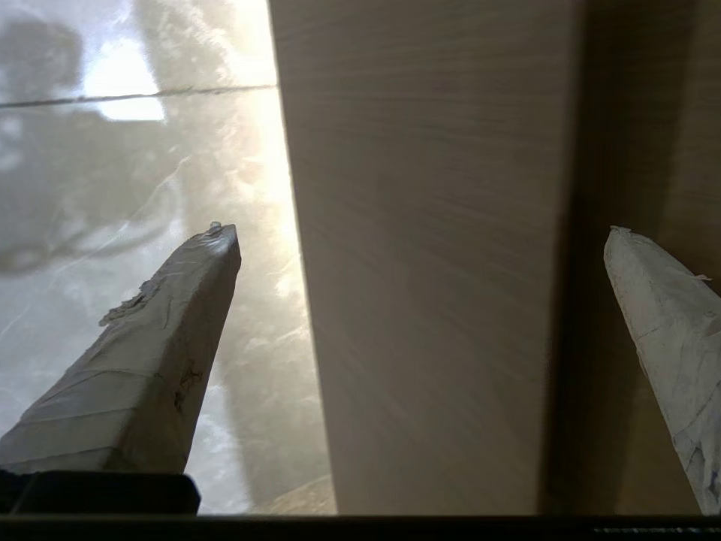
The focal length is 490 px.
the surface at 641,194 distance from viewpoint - 4.8 in
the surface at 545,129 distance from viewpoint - 5.5 in
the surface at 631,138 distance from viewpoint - 4.8 in
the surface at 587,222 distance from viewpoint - 5.5 in
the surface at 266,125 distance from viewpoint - 22.8 in
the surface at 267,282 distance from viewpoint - 25.2 in
